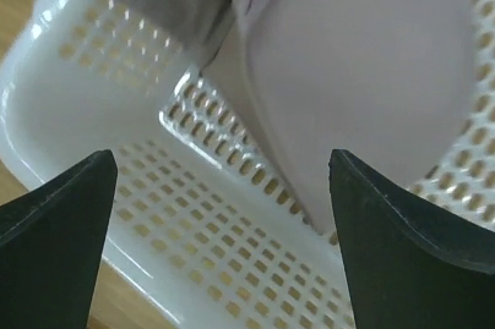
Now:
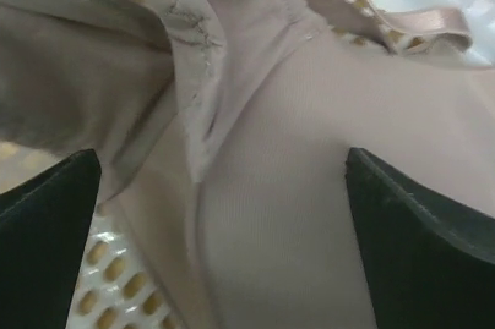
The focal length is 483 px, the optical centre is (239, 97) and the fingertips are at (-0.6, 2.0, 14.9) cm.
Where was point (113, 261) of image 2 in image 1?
[211, 104]
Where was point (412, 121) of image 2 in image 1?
out of view
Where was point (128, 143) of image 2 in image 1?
[213, 29]
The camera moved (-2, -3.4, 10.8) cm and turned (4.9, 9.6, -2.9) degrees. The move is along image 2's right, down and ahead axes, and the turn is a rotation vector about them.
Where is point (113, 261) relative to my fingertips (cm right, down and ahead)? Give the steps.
In image 1: (211, 104)
Lens distortion: small
Without the rotation = (211, 104) rotated by (-4.9, -9.6, 2.9) degrees = (126, 143)
Shift in y = 143 − 261 = -118 px
Pixels from centre = 143 − 97 = 46 px
Depth = (focal length × move down − pixels from centre × move ahead) ÷ shift = (483 × (-3.4) − 46 × 10.8) ÷ (-118) = (-1642.2 − 496.8) ÷ (-118) = -2139 ÷ (-118) = 18.1 cm
Right of the camera = (x − centre x) × depth ÷ focal length = (113 − 239) × 18.1 ÷ 483 = -4.7 cm
Down from the camera = (y − centre y) × depth ÷ focal length = (261 − 97) × 18.1 ÷ 483 = 6.1 cm
From the fingertips = (right, down, depth) − fingertips = (-4.7, 6.1, 18.1) − (-0.6, 2.0, 14.9) = (-4.1, 4.1, 3.2) cm
Between the fingers? no
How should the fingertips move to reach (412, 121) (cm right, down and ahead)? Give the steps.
In image 1: out of view, so can't triangulate
Depth by eye ≈ 16.3 cm
Right of the camera = (x − centre x) × depth ÷ focal length = (412 − 239) × 16.3 ÷ 483 = 5.8 cm
Down from the camera = (y − centre y) × depth ÷ focal length = (121 − 97) × 16.3 ÷ 483 = 0.8 cm
From the fingertips = (right, down, depth) − fingertips = (5.8, 0.8, 16.3) − (-0.6, 2.0, 14.9) = (6.4, -1.2, 1.4) cm
Between the fingers? no
